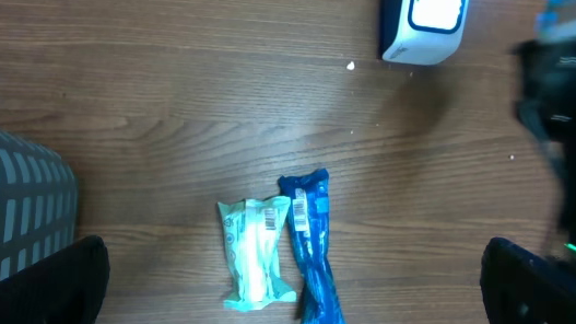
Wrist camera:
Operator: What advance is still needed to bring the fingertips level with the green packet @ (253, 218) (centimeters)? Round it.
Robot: Approximately 24 centimeters.
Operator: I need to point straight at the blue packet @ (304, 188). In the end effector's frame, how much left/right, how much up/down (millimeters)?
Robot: To center the blue packet @ (304, 188) on the tool axis, the gripper moves 17 millimeters to the right and 175 millimeters down.
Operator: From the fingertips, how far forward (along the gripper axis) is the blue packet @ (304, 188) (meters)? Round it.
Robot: The blue packet @ (304, 188): 0.28 meters.
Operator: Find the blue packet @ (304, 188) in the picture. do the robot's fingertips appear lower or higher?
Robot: The robot's fingertips are lower in the picture.
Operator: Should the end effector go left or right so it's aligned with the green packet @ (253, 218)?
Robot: I'm going with left.
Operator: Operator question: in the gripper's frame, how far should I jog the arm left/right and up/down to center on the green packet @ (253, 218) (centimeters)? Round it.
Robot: Move the gripper 4 centimeters to the left and 19 centimeters down.
